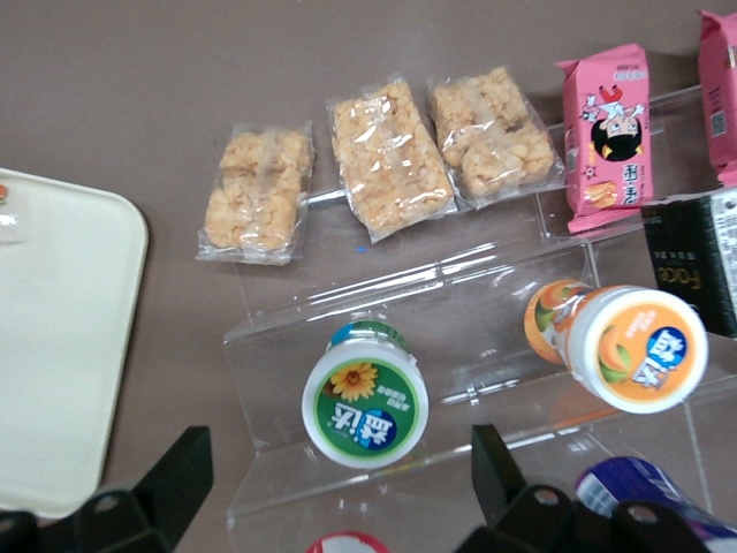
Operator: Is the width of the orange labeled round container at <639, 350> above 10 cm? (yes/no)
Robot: No
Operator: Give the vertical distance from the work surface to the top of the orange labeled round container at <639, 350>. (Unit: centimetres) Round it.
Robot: 17
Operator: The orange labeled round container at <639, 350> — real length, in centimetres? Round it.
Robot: 9
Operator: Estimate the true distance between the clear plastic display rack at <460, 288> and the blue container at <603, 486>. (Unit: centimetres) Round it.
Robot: 18
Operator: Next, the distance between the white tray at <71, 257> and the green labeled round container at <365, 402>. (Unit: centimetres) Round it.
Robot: 30
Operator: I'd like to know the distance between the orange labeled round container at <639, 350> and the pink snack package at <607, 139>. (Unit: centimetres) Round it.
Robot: 16
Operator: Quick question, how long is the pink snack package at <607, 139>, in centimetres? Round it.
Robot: 11
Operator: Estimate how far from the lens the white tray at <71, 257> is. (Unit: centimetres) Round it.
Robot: 36
